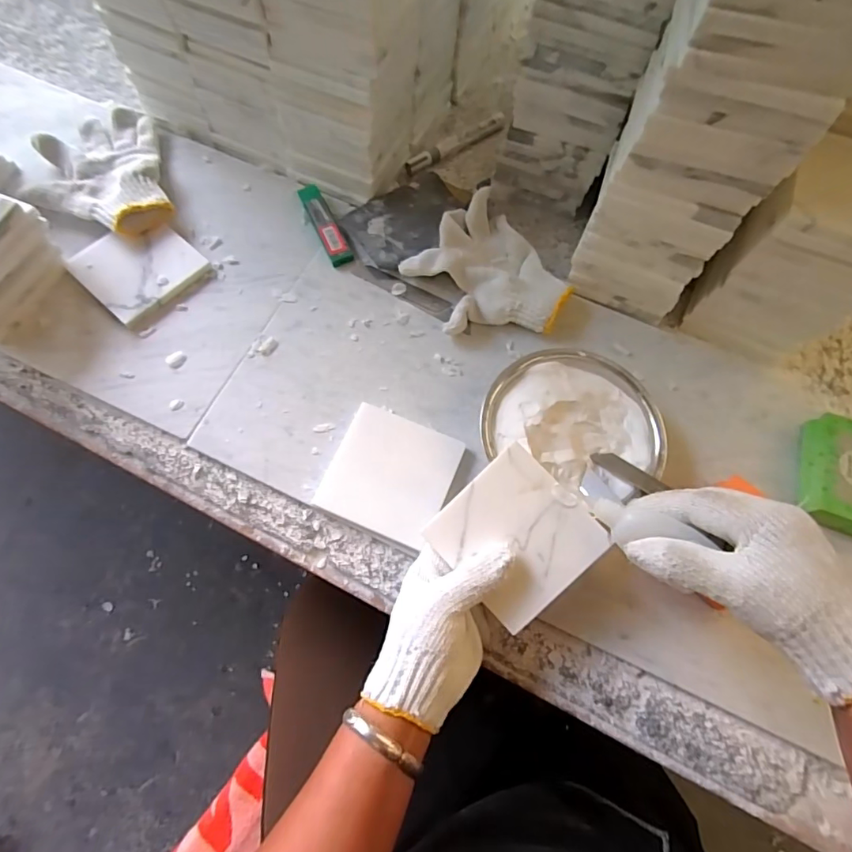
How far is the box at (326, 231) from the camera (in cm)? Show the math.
Opposite edges: (304, 186), (344, 264)
Real size ≈ 9.2 cm
Apparent size = √((344 - 304)² + (264 - 186)²) = 88 px
Focal length ≈ 490 px
Depth = focal length · real size / apparent size = 490 · 9.2 / 88 = 51.2 cm
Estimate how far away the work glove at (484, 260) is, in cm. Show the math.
Opposite edges: (444, 212), (540, 333)
Real size ≈ 15.0 cm
Apparent size = √((540 - 444)² + (333 - 212)²) = 154 px
Depth = focal length · real size / apparent size = 490 · 15.0 / 154 = 47.7 cm
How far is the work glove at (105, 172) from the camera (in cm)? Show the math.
Opposite edges: (18, 196), (168, 197)
Real size ≈ 15.8 cm
Apparent size = √((168 - 18)² + (197 - 196)²) = 150 px
Depth = focal length · real size / apparent size = 490 · 15.8 / 150 = 51.6 cm
